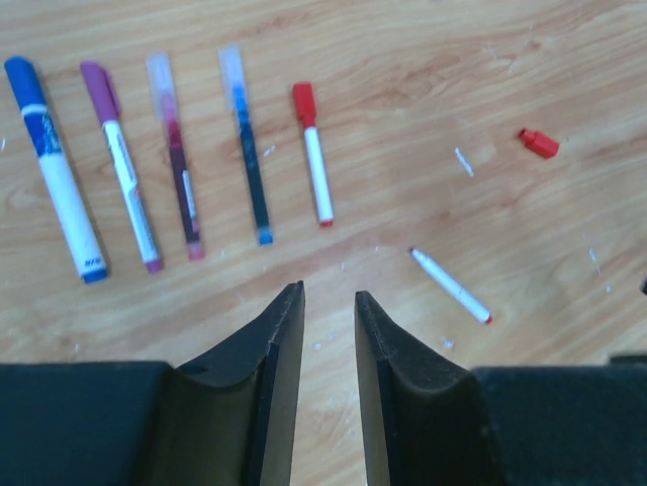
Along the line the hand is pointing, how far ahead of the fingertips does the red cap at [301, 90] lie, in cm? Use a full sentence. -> The fingertips would come level with the red cap at [301, 90] after a forward move of 18.4cm.
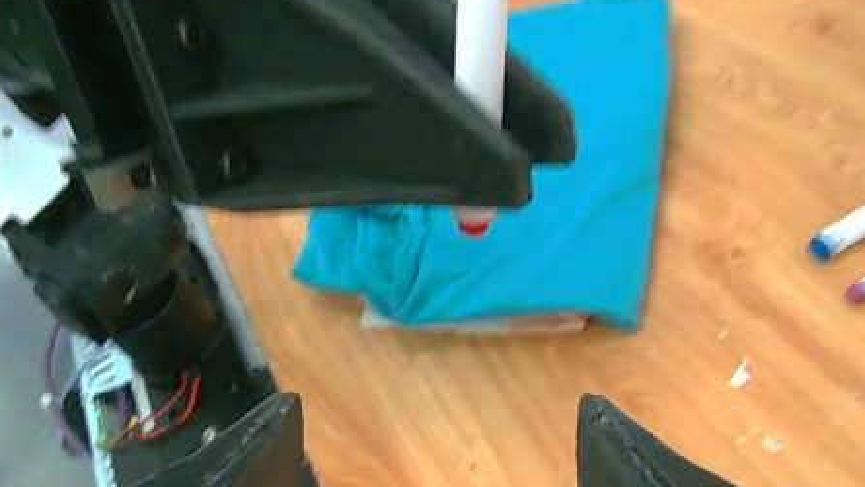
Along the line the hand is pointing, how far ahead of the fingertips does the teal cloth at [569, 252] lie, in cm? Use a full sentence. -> The fingertips would come level with the teal cloth at [569, 252] after a forward move of 23.0cm.
